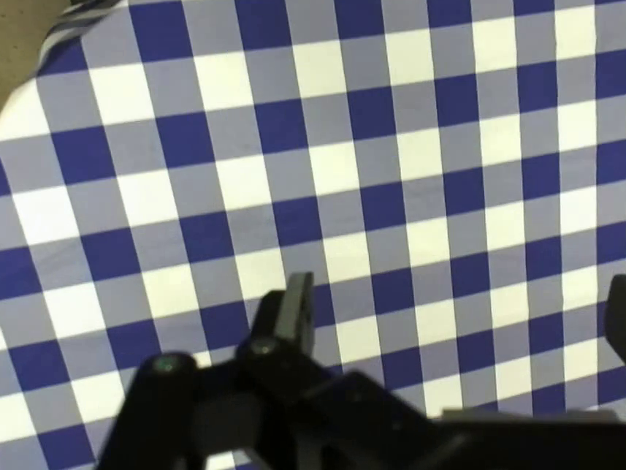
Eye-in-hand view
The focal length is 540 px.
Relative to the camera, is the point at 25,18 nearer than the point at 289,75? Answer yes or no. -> no
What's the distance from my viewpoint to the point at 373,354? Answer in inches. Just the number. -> 20.8
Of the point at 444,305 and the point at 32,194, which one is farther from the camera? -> point at 444,305
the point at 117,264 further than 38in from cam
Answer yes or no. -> no
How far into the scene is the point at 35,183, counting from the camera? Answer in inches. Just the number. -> 17.8
